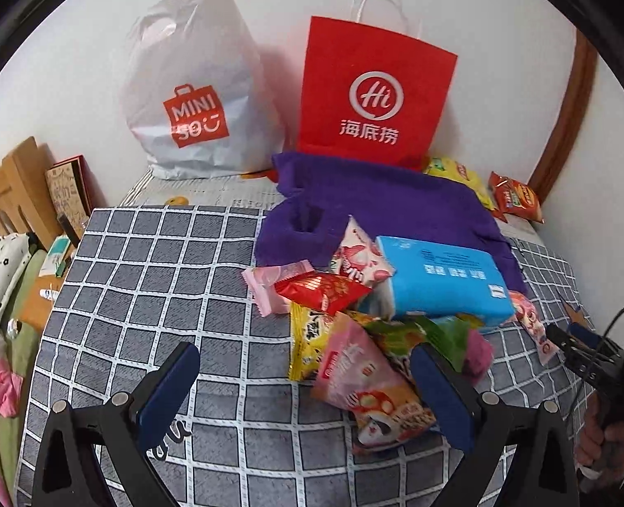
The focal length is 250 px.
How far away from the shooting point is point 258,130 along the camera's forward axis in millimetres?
346

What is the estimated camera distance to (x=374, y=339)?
0.149 m

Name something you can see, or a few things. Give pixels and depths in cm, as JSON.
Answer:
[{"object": "purple towel", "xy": [392, 200], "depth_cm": 38.7}, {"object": "pink pouch", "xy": [363, 381], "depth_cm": 13.4}, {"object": "blue tissue pack", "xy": [441, 279], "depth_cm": 20.8}]

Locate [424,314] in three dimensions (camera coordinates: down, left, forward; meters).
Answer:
(0.049, -0.093, 0.189)

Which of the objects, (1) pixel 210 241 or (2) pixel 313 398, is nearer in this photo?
(2) pixel 313 398

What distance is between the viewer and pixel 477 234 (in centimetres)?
35.3

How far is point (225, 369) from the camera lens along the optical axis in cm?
18.4

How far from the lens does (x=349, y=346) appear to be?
15.0cm

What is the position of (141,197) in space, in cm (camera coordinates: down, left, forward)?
(-9.6, 27.2, 33.5)

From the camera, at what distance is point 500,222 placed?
1.421 feet

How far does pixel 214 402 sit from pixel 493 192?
698 millimetres

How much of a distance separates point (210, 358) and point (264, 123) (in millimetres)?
325

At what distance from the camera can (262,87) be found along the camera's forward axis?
1.014ft

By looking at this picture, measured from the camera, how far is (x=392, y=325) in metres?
0.150

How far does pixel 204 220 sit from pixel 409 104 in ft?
1.147

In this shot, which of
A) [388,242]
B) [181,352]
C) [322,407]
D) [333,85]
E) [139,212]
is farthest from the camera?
[333,85]

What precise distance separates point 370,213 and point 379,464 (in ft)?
1.005

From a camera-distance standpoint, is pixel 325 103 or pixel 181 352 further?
pixel 325 103
